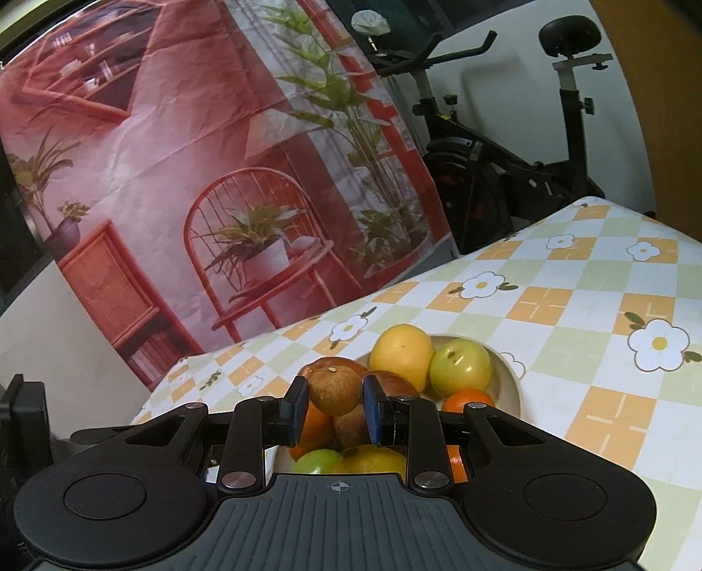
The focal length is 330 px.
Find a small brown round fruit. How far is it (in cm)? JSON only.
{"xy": [334, 387], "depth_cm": 13.0}
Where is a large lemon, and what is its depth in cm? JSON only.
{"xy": [403, 352], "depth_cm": 23.8}
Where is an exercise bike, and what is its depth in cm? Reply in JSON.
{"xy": [486, 185], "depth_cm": 107.0}
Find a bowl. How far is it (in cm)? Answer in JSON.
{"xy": [503, 389], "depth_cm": 19.8}
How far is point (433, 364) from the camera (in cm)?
22.6
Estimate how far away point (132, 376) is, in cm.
105.1
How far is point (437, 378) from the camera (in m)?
0.220
